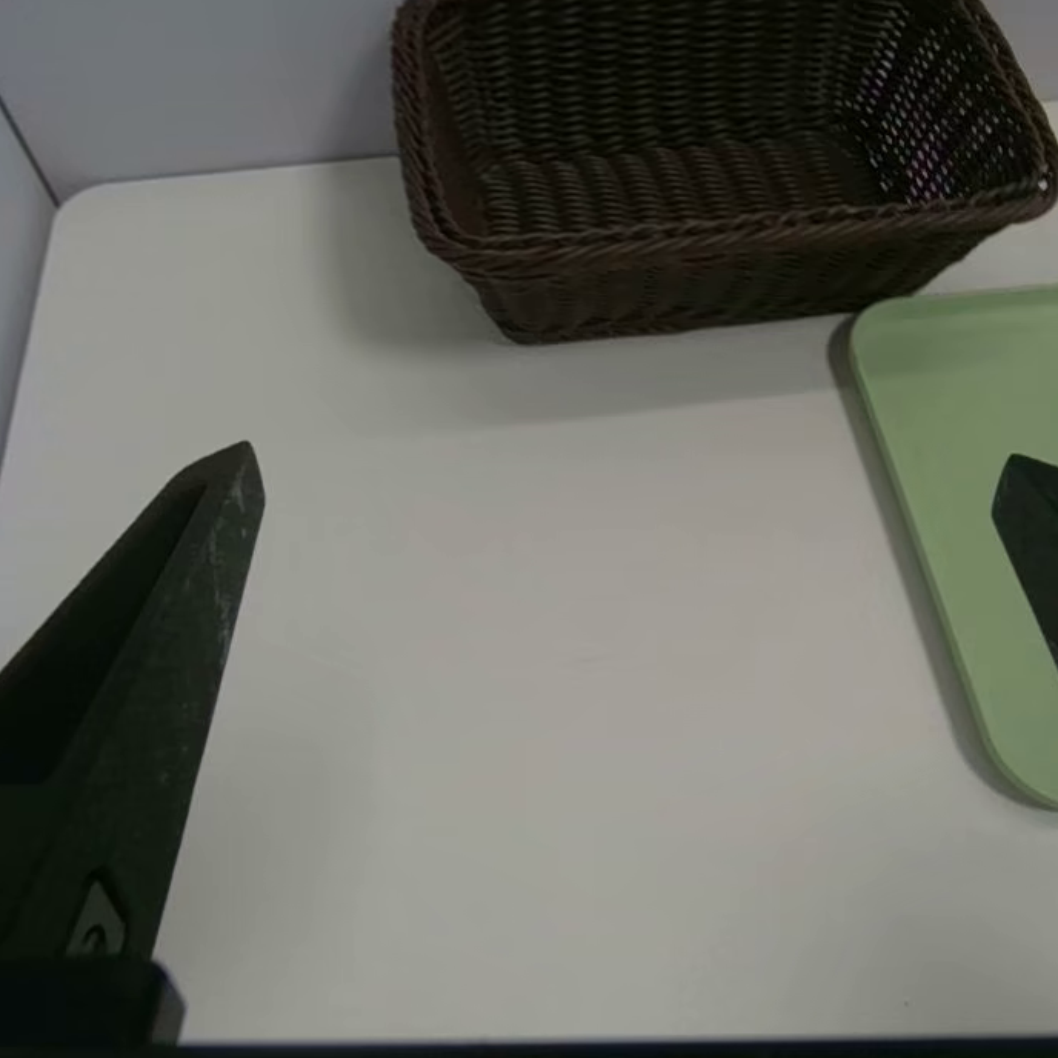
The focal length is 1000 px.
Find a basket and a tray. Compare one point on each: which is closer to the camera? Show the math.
Basket: at (725, 137), depth: about 58.2 cm
Tray: at (1006, 375), depth: about 50.0 cm
Compare the depths: 50.0 < 58.2
Answer: tray
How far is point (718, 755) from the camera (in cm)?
40.3
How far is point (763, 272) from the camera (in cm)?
46.6
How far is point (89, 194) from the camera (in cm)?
58.7
